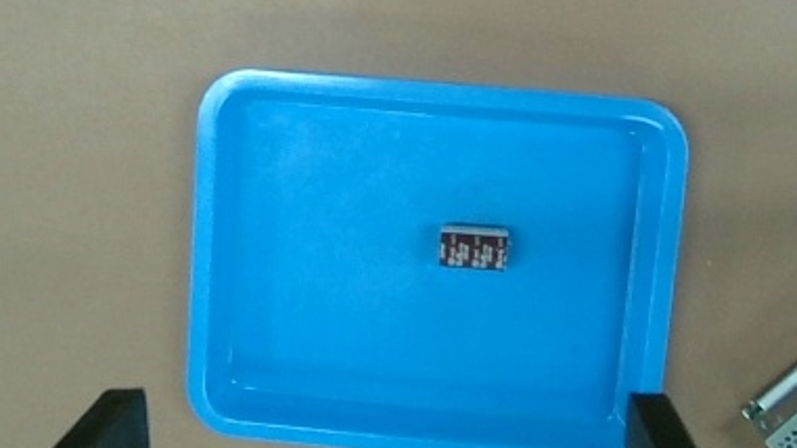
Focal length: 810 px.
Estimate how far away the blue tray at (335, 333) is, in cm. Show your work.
True size ≈ 33.2 cm
Edge pixels: (194, 249), (671, 290)
Size in pixels = √((671 − 194)² + (290 − 249)²) = 479 px
Depth = focal length × true size / size in pixels = 810 × 33.2 / 479 = 56.1 cm
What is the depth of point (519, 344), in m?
0.592
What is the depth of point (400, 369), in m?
0.598
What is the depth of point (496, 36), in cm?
57.1
